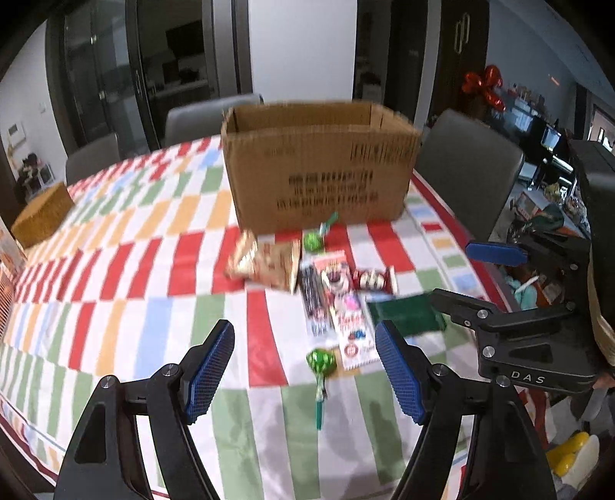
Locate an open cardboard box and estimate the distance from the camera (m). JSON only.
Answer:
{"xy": [319, 165], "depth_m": 0.249}

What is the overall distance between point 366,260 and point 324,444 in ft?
0.72

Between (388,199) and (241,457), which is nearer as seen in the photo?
(241,457)

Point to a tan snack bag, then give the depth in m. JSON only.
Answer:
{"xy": [265, 265], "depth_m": 0.255}

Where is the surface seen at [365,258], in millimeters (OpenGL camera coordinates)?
(78, 4, -299)

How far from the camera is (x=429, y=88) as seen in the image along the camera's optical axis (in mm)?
1723

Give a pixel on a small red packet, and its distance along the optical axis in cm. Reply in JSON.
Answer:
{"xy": [373, 279], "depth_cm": 25.6}

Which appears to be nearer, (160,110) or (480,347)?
(480,347)

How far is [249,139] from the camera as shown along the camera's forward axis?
21.0cm

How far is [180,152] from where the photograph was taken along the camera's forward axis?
563 millimetres

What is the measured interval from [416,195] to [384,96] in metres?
3.45

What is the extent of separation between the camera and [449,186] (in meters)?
0.68

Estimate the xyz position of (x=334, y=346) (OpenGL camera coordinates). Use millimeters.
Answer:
(30, -83, -220)

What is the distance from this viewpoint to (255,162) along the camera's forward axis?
0.765 feet

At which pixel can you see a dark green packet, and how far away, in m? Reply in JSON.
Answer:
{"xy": [406, 315], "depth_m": 0.240}

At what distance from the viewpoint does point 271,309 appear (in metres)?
0.25

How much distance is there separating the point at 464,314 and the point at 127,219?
52.7 centimetres

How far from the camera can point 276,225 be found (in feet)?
1.02

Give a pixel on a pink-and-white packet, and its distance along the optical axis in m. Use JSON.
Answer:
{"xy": [348, 327], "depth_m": 0.227}

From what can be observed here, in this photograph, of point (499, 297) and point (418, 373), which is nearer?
point (418, 373)

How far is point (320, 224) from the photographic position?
12.70 inches

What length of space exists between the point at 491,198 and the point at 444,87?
2128mm
